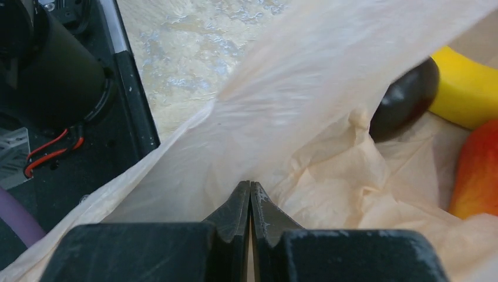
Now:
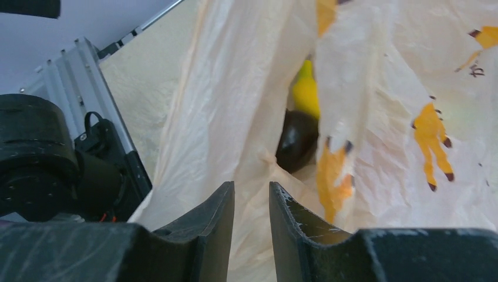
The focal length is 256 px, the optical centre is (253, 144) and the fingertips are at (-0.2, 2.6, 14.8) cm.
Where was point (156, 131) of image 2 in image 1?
[168, 33]
